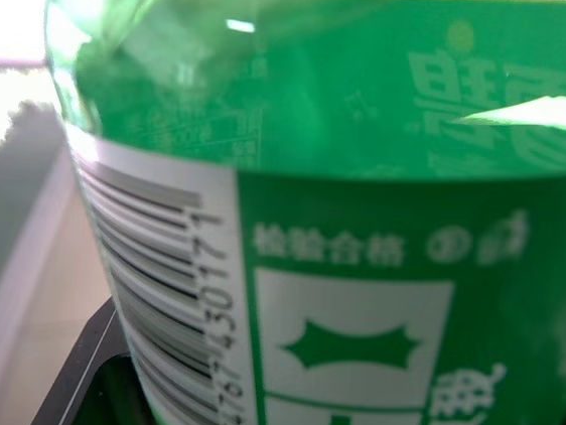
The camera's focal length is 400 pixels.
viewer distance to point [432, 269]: 4.7 cm.
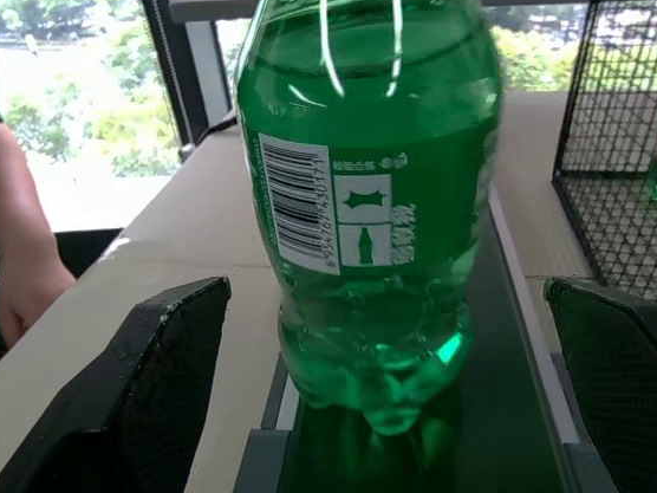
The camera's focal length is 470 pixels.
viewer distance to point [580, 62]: 32.5 cm.
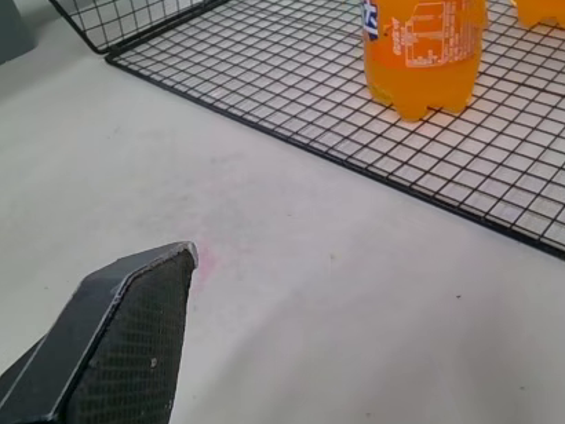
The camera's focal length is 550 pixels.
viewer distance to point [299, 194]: 25.6 cm.
